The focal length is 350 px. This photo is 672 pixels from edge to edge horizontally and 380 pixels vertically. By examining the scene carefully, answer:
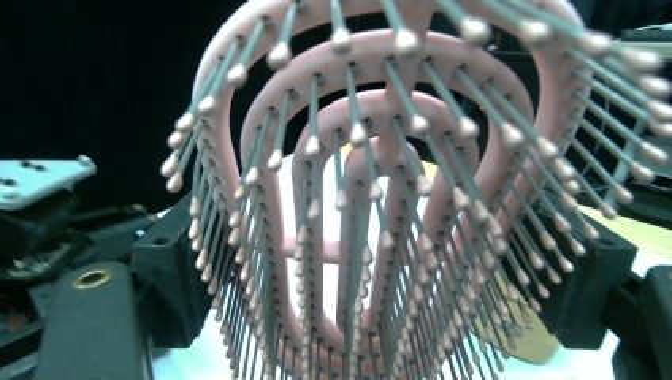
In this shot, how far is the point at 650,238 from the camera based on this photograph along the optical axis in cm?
37.8

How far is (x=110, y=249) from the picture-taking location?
0.244 metres

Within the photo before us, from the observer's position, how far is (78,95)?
2.052 ft

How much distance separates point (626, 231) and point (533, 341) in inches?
9.70

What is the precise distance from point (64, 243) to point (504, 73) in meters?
0.272

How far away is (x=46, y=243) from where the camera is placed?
218 millimetres

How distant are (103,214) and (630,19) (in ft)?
5.944

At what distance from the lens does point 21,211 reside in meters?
0.209

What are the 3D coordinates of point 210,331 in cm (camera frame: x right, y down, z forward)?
(-10.8, 12.3, 29.6)

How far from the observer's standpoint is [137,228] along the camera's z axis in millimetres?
263

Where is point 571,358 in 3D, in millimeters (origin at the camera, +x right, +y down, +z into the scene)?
(176, 126, 254)

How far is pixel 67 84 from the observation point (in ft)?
1.987

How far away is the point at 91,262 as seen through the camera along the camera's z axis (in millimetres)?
234

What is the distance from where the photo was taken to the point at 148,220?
27.7cm

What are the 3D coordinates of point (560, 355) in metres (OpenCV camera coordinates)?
(0.169, 0.125, 0.257)
